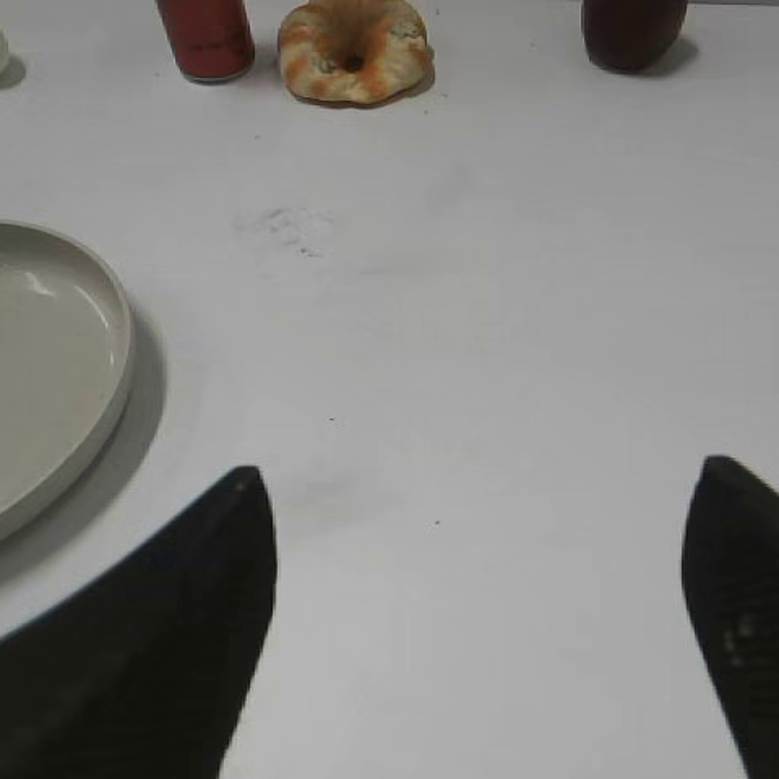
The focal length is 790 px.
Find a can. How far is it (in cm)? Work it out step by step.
Pixel: (205, 34)
Edge pixels: (169, 42), (253, 42)
Span in pixels = 253 − 169 = 84 px
Actual span ≈ 4.8 cm
Distance = focal length × actual span / span in pixels = 790 × 4.8 / 84 = 45.1 cm
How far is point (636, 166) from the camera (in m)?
0.43
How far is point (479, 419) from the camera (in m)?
0.34
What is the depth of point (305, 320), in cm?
37.8
